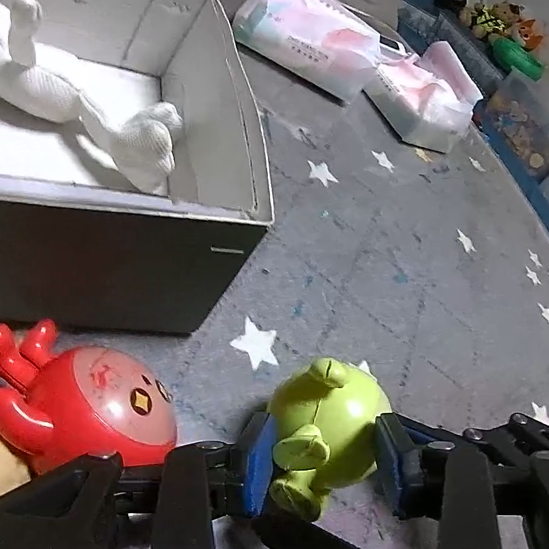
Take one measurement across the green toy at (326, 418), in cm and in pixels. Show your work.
Physical size ~ 4.9 cm
Opposite edges: (299, 516), (342, 361)
Size in the image = sqrt((342 - 299)**2 + (516 - 361)**2) = 161 px
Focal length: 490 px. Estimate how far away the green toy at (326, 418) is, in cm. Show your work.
Distance = focal length * physical size / size in the image = 490 * 4.9 / 161 = 14.9 cm
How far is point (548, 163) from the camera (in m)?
1.641
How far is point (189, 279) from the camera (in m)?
0.158
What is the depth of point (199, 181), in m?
0.208
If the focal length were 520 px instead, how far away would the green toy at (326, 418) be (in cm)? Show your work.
Distance = focal length * physical size / size in the image = 520 * 4.9 / 161 = 15.8 cm
